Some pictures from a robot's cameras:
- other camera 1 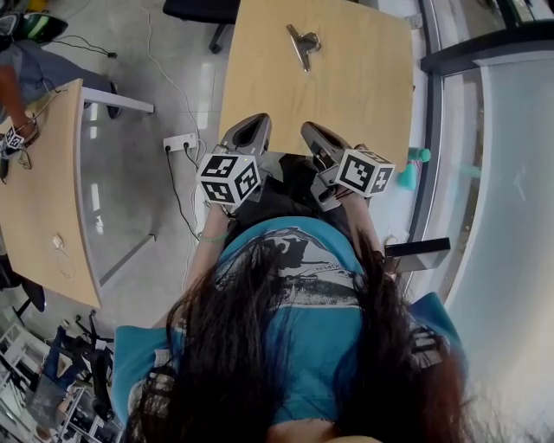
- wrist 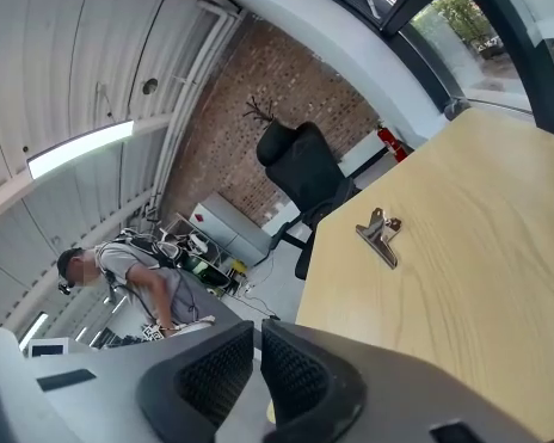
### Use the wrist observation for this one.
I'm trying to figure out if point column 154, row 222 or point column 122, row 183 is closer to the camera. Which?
point column 122, row 183

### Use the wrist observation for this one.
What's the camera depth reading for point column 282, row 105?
7.4 feet

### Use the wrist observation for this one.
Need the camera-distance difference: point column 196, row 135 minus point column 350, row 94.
2.5 feet

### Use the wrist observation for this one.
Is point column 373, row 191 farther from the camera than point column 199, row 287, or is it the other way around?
point column 199, row 287

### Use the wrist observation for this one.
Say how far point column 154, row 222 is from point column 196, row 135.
7.2 feet

